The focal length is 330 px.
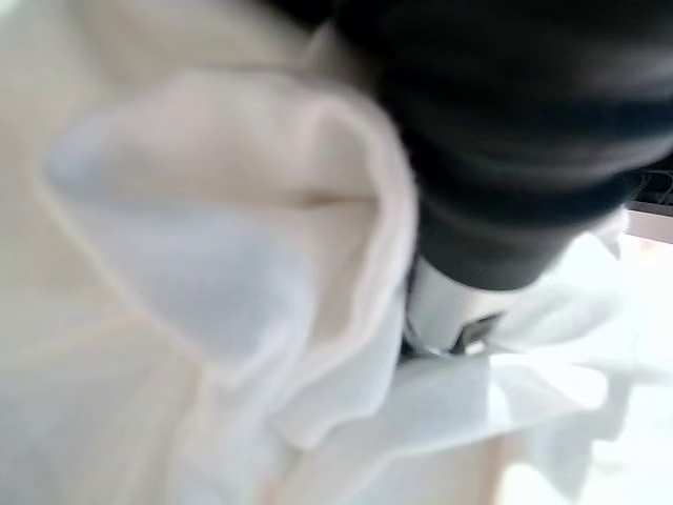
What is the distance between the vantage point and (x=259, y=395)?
0.264 ft

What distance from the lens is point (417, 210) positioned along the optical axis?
85 mm

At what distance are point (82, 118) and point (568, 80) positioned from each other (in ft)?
0.38

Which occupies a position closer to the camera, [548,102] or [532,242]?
[548,102]

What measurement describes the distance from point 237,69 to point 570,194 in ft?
0.27

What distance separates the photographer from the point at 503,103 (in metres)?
0.06

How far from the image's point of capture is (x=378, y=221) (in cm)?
8.5

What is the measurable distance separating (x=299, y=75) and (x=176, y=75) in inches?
1.18

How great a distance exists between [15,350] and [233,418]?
0.12 m

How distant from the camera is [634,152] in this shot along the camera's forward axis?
62 mm

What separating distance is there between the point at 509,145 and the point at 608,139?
1.7 centimetres

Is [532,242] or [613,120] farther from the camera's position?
[532,242]

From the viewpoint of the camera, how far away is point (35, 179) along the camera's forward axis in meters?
0.10

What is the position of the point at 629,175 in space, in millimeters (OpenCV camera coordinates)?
(55, -19, 63)

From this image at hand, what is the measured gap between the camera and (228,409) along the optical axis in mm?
83

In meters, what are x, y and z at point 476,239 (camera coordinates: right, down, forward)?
(0.034, -0.008, 0.083)

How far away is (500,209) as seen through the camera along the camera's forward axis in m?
0.08

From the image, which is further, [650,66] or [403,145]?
[403,145]

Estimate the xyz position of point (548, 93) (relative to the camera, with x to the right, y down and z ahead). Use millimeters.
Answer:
(37, -32, 59)

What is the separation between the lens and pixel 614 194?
63mm

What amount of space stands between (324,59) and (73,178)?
0.244 feet
